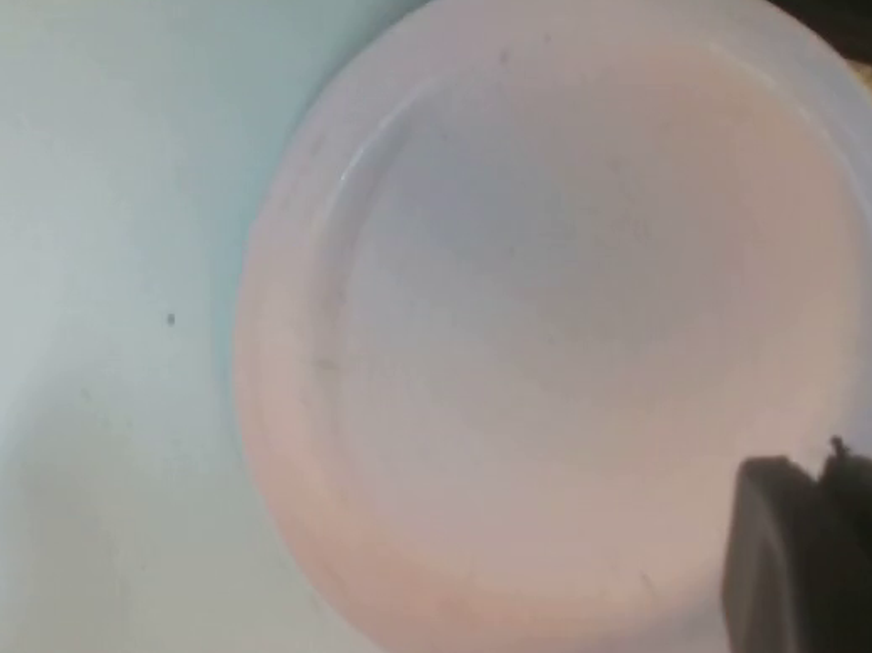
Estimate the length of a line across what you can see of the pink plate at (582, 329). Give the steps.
Actual size ≈ 19.7 cm
Edges: (321, 591), (836, 54)
Apparent size = √((836 − 321)² + (591 − 54)²) = 744 px
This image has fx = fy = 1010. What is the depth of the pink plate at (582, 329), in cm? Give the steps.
Depth = focal length × actual size / apparent size = 1010 × 19.7 / 744 = 26.7 cm
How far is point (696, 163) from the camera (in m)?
0.258
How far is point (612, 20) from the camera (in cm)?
26.3
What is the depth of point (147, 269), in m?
0.356
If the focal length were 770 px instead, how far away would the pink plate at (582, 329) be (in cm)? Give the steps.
Depth = focal length × actual size / apparent size = 770 × 19.7 / 744 = 20.4 cm
